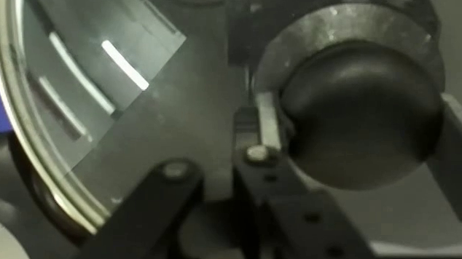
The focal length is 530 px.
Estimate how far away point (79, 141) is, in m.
0.218
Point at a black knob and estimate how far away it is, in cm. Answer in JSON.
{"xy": [362, 110], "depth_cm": 15.0}
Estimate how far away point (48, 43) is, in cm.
20.6
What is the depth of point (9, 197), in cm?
23.3
